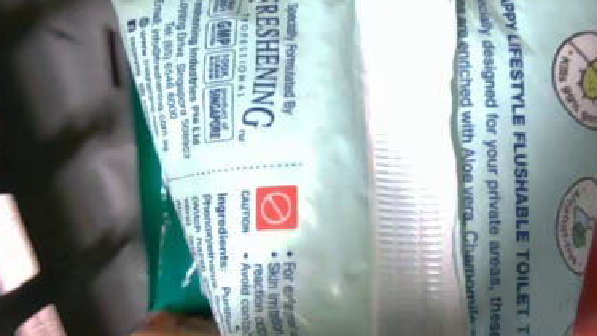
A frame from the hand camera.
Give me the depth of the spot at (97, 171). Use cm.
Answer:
about 16.2 cm
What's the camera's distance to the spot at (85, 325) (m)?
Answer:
about 0.167 m
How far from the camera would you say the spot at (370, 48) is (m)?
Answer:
about 0.068 m
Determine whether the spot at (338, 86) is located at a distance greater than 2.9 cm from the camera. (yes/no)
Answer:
yes
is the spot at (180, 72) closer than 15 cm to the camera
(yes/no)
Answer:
yes
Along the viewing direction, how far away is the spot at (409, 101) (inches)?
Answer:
about 2.6 in
